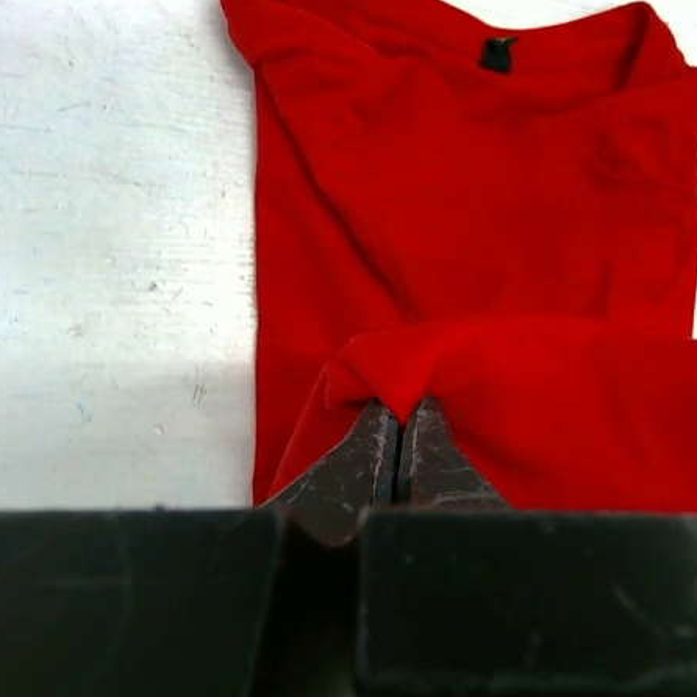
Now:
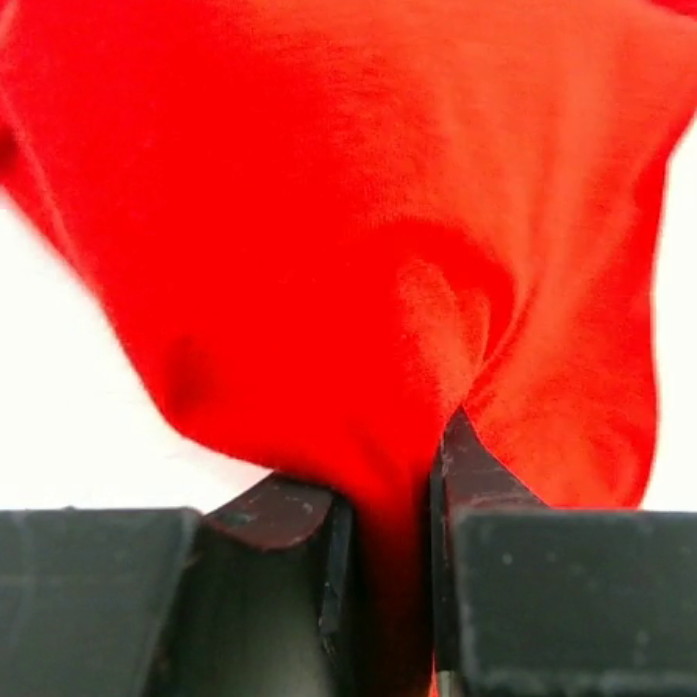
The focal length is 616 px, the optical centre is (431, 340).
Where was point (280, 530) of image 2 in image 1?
on the gripper
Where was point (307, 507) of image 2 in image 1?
on the gripper
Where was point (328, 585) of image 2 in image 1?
on the gripper
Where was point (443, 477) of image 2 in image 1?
on the gripper
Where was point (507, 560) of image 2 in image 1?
on the gripper
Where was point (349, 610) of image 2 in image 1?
on the gripper
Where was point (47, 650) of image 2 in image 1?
on the gripper
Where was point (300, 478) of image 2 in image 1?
on the gripper
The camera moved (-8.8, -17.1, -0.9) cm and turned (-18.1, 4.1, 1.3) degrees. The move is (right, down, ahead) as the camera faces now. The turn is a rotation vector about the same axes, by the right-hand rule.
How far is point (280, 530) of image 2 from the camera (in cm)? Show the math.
Same point in image 1: it moves with the camera, so can't triangulate
Depth ≈ 7.0 cm
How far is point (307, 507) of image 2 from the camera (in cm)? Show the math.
Same point in image 1: it moves with the camera, so can't triangulate
Depth ≈ 8.1 cm
